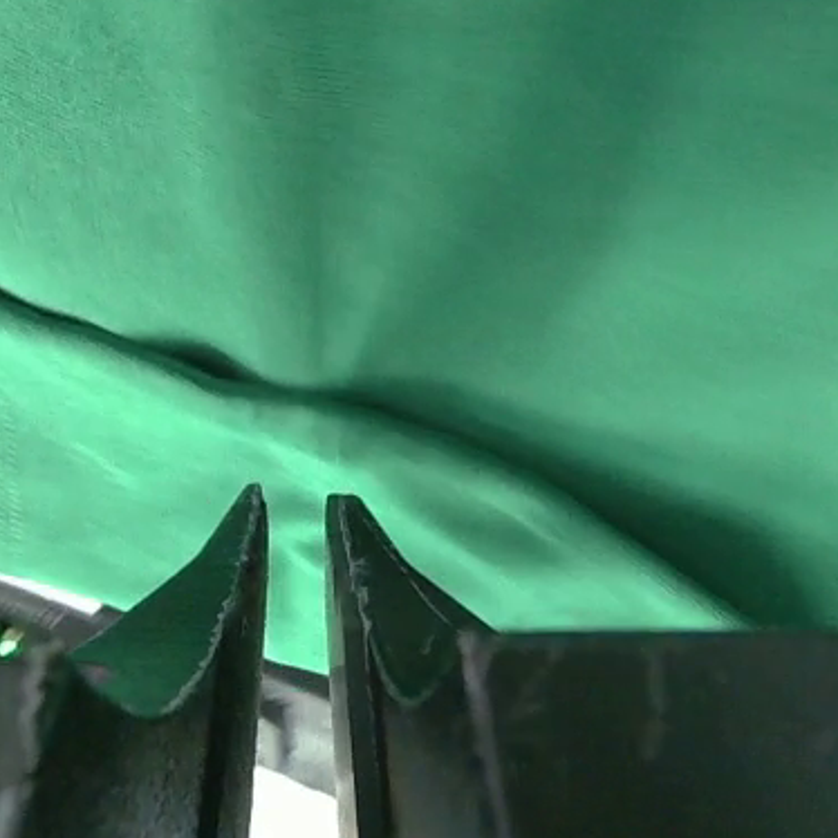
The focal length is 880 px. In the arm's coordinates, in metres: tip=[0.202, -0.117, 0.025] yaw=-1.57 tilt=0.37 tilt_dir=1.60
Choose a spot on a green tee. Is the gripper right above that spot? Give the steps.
Green tee: at (498, 151)
Going straight down, the gripper lands at: (320, 466)
Error right in the image ~ 0.019 m
Error up in the image ~ 0.066 m
Image right, in the arm's axes = (cos(yaw), sin(yaw)) = (cos(-1.57), sin(-1.57)) = (0.001, -1.000)
Image up, in the arm's axes = (-sin(yaw), cos(yaw)) = (1.000, 0.001)
Move = error right * image right + error up * image up = 0.019 * (0.001, -1.000) + 0.066 * (1.000, 0.001) = (0.066, -0.019) m
Target = tip + move = (0.202, -0.117) + (0.066, -0.019) = (0.268, -0.136) m
Length of the move = sqrt(0.066**2 + (-0.019)**2) = 0.069 m
Lined up (within 0.02 m)? 0.069 >= 0.02, so no
